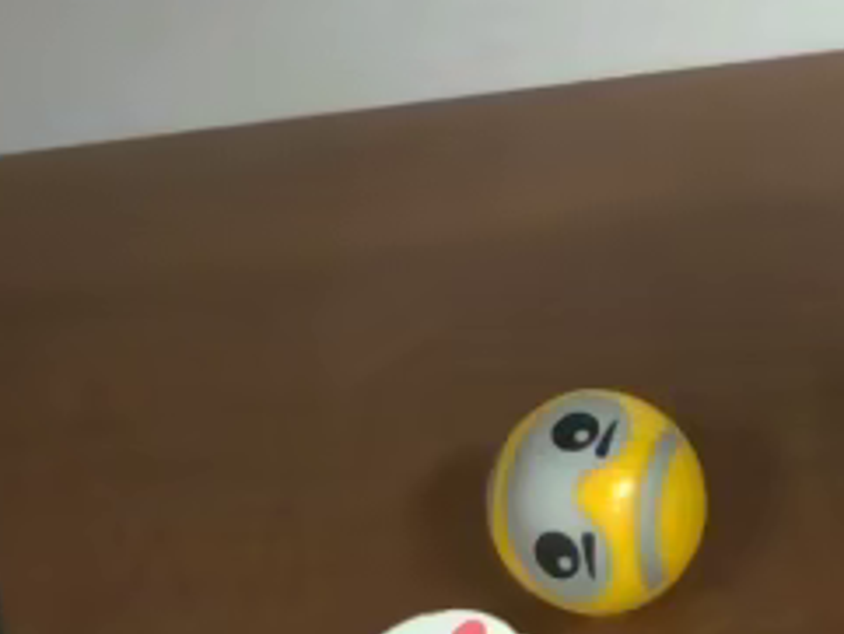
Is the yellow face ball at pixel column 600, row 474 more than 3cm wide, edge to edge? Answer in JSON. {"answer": true}
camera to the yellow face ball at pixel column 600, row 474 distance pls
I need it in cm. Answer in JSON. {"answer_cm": 28.1}
